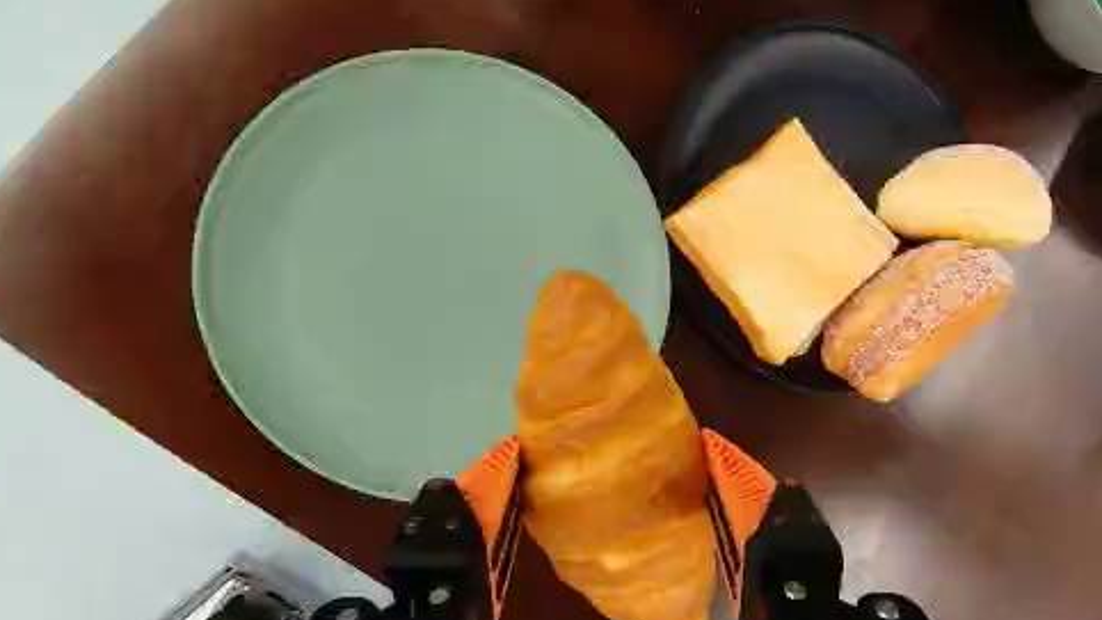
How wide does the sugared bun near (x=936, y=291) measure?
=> Around 6.3 cm, I'd say.
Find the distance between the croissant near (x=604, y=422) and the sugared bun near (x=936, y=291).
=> They're about 26.1 cm apart.
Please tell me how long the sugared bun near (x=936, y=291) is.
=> It measures roughly 12.2 cm.
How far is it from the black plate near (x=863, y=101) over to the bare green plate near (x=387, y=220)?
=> Around 33.2 cm, point to point.
